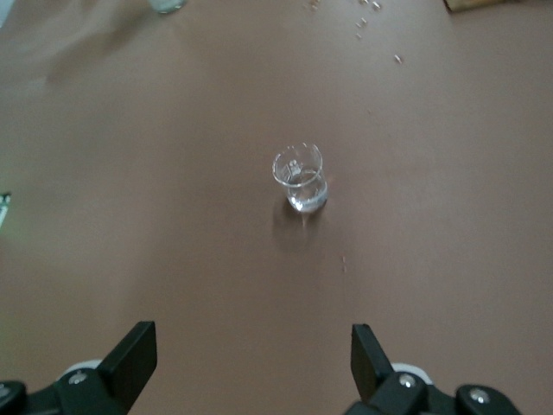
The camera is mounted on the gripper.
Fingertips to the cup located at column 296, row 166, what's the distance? 9.9 in.
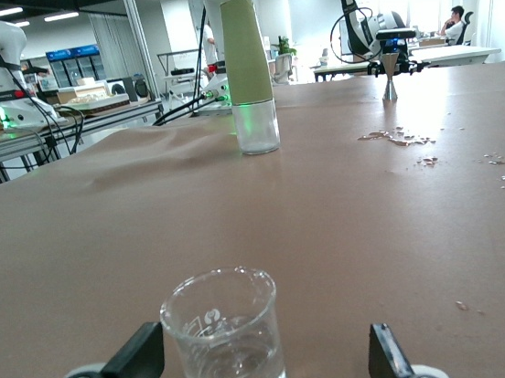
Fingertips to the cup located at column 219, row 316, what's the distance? 1.1 in.
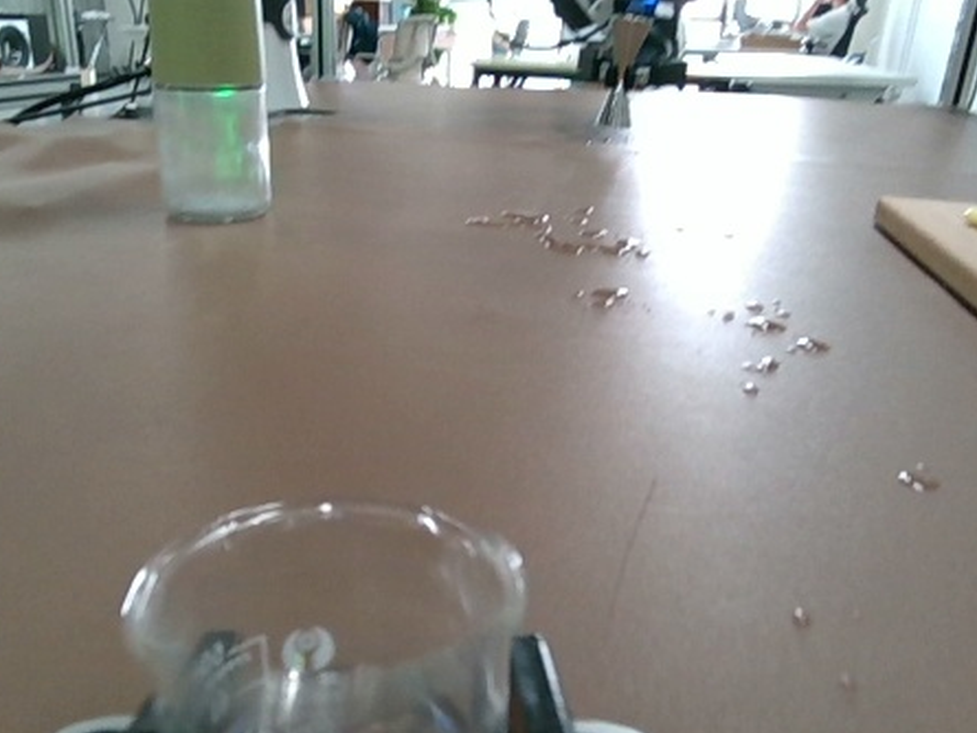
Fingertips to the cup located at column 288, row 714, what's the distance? 1.9 in.
